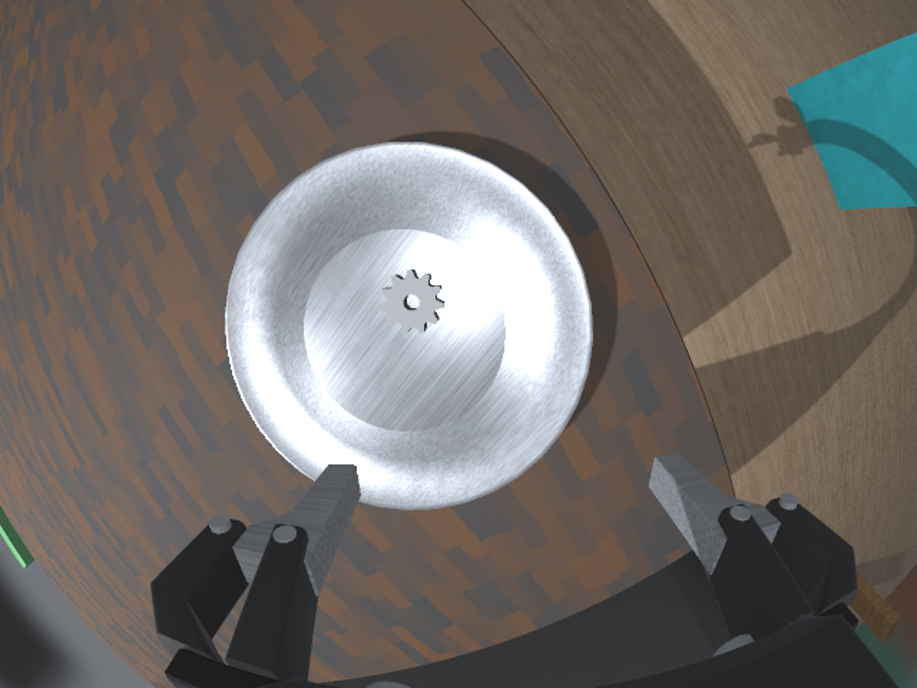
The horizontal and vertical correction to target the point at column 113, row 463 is 356mm left and 120mm down.
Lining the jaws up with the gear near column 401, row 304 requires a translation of 47mm left and 28mm up.
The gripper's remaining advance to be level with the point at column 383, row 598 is 138mm.
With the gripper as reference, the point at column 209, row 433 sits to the left.
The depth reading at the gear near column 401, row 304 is 210mm.
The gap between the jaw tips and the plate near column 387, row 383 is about 150mm.
